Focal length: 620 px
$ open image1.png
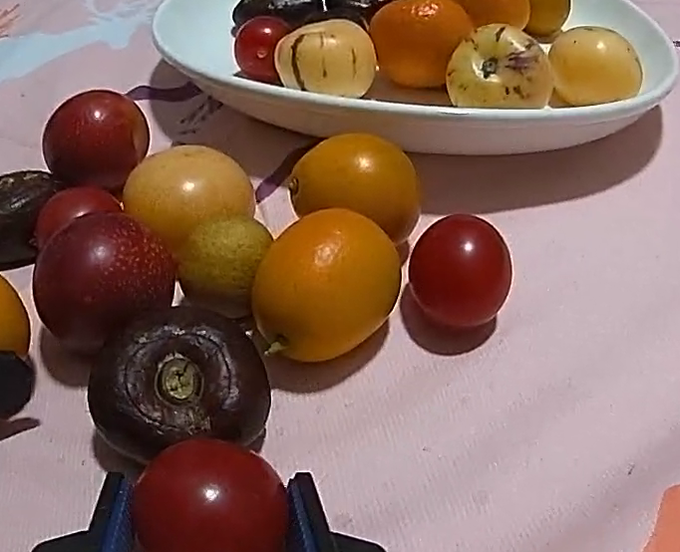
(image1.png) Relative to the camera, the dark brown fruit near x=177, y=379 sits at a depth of 132 mm.
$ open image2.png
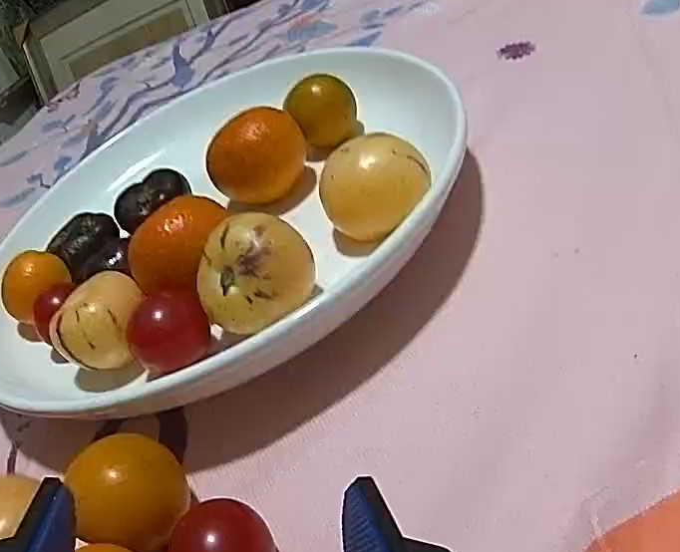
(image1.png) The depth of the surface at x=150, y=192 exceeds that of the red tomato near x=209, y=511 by 78 mm.
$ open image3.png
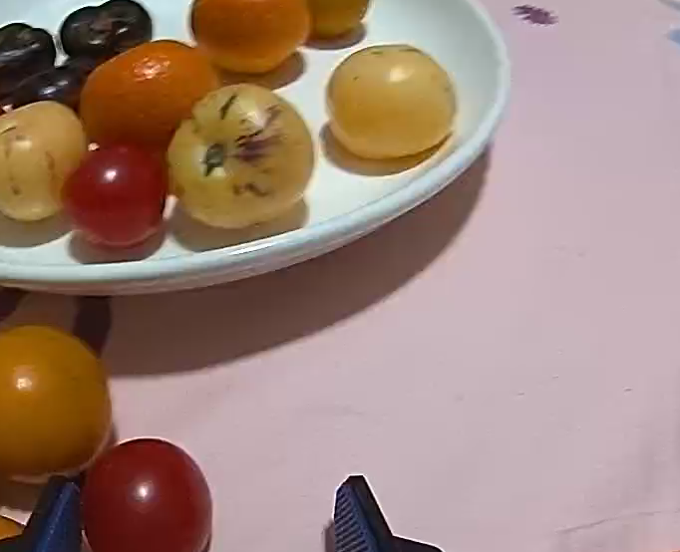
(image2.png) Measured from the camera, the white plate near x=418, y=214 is 192 mm away.
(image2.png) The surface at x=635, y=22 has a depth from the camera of 325 mm.
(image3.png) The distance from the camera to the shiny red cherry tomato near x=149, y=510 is 108 mm.
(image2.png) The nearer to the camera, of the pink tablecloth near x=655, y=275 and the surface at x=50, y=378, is the pink tablecloth near x=655, y=275.
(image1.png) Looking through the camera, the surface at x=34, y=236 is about 186 mm away.
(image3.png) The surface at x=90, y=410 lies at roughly 122 mm from the camera.
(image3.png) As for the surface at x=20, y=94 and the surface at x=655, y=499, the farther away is the surface at x=20, y=94.
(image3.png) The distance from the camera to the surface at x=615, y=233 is 200 mm.
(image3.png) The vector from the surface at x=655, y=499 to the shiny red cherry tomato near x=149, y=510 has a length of 122 mm.
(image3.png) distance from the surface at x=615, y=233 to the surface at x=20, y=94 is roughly 214 mm
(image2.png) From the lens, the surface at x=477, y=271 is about 216 mm away.
